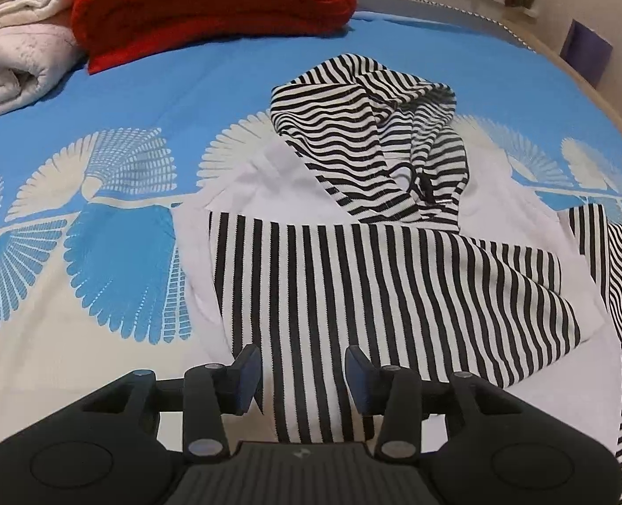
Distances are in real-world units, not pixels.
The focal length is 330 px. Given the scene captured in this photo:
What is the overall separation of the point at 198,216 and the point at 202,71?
0.353m

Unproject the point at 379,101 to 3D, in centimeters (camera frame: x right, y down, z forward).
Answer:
(9.5, -21.0, 41.4)

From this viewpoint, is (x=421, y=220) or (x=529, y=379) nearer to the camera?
(x=529, y=379)

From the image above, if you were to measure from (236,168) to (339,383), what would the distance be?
9.44 inches

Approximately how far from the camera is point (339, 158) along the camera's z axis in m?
0.352

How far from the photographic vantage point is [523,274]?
296 mm

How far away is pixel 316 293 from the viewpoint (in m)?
0.272

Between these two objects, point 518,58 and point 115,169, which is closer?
point 115,169

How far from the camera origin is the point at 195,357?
0.244m

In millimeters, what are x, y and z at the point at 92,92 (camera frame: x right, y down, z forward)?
(-397, -303, 453)

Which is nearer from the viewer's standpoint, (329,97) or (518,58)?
(329,97)

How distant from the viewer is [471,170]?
0.384 metres

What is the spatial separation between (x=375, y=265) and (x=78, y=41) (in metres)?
0.686

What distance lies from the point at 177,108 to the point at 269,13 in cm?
30.1

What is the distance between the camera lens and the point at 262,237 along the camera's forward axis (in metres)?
0.287

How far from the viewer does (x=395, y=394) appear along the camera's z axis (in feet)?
0.267

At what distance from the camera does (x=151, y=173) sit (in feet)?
1.129

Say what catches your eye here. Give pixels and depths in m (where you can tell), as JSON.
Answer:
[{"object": "striped sleeve", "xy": [402, 295], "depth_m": 0.276}, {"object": "small black-and-white striped hooded garment", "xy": [357, 260], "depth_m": 0.290}, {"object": "folded white blanket", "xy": [9, 54]}]
